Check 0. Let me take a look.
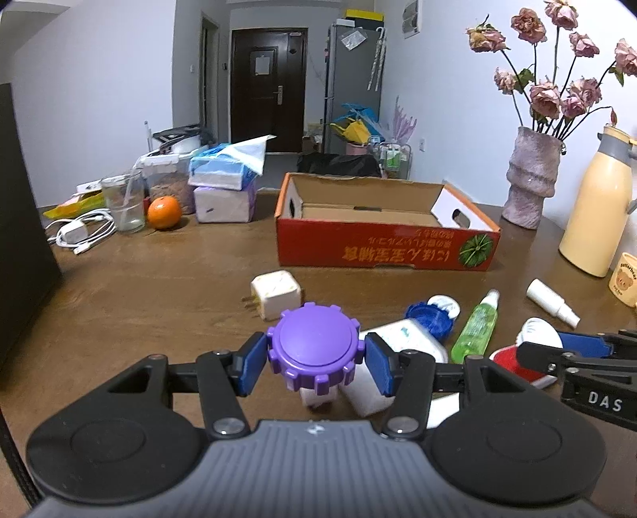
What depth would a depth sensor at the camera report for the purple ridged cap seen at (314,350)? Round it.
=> 5 inches
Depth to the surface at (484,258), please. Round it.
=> 16 inches
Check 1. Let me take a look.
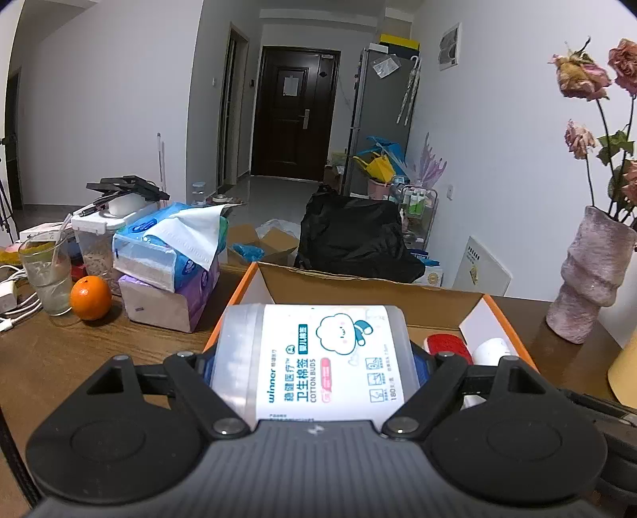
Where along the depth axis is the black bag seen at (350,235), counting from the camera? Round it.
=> 57 inches
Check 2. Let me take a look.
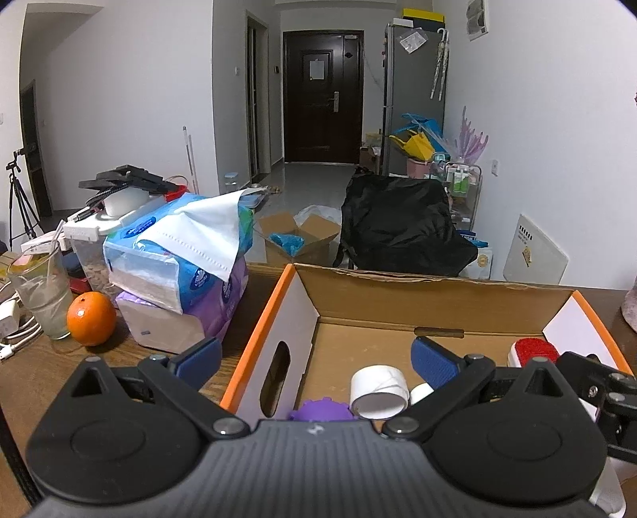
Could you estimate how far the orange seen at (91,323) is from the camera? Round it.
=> 10 inches
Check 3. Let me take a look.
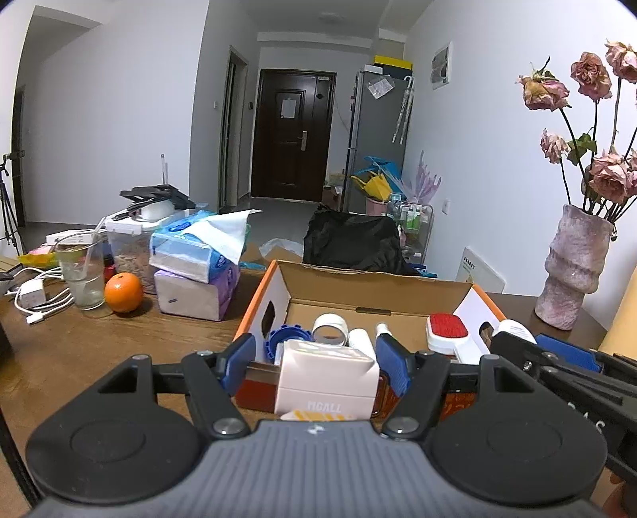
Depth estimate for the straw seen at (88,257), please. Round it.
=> 14 inches
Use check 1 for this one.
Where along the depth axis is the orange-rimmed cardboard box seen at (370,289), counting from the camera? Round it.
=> 15 inches
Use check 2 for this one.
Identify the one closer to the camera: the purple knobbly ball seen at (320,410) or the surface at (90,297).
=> the purple knobbly ball seen at (320,410)
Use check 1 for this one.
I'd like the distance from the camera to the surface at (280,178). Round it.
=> 177 inches
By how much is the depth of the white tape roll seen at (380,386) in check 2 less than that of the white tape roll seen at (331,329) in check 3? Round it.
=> 7 inches
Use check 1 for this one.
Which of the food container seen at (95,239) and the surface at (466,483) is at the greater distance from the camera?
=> the food container seen at (95,239)
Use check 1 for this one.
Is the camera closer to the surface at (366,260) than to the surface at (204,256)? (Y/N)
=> N
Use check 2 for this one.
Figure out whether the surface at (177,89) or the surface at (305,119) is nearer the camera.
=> the surface at (177,89)
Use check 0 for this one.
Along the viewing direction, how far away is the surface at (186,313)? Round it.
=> 12 inches
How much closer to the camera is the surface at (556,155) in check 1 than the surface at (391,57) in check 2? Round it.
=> 55 inches
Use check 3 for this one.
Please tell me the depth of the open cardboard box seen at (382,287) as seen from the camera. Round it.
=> 18 inches
